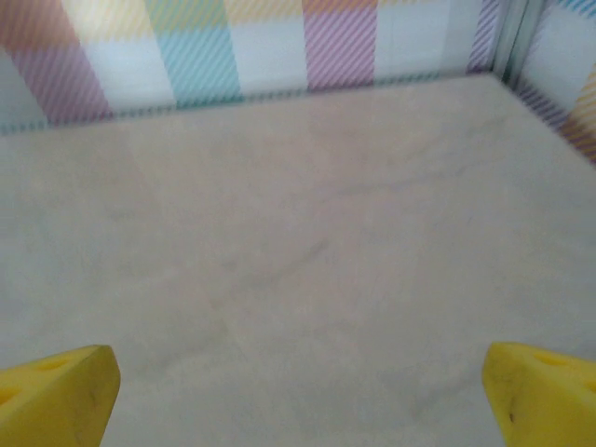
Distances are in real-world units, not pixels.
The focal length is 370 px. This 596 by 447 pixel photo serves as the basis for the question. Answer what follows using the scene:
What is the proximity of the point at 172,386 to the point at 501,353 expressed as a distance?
185 millimetres

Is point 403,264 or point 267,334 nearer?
point 267,334

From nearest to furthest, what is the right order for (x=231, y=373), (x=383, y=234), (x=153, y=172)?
(x=231, y=373) → (x=383, y=234) → (x=153, y=172)

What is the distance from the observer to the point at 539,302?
22.9 centimetres

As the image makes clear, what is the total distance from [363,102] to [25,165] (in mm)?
383

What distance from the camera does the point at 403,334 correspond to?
22.2cm

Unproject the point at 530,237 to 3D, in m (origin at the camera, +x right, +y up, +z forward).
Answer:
(0.173, -0.009, 0.266)

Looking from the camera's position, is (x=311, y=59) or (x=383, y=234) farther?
(x=311, y=59)

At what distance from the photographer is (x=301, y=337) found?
22.7 centimetres

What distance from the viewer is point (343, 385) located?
0.20 m

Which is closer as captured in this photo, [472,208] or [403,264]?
[403,264]

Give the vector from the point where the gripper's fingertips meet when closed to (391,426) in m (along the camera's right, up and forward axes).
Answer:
(0.049, -0.069, 0.094)

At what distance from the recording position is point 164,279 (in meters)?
0.27

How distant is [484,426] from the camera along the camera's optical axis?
183 mm

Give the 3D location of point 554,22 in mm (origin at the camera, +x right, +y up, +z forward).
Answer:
(290, 225, 404)

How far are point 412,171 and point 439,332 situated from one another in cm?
15.8

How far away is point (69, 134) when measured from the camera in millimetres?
434

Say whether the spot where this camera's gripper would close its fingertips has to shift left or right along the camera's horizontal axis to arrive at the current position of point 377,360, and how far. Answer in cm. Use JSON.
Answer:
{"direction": "right", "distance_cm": 4.7}

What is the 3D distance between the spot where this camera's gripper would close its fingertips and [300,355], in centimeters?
13.3

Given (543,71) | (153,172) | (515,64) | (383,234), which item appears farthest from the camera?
(515,64)

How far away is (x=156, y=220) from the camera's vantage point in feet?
1.03

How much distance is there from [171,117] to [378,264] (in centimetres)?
31.6

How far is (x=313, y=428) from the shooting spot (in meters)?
0.19

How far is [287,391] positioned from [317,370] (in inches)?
0.82

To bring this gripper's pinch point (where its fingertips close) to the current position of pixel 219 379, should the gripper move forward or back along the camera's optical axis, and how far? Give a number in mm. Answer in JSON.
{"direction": "forward", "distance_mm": 120}

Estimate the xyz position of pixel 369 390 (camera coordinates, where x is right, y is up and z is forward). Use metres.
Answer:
(0.042, -0.091, 0.201)

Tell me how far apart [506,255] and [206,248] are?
0.22 m
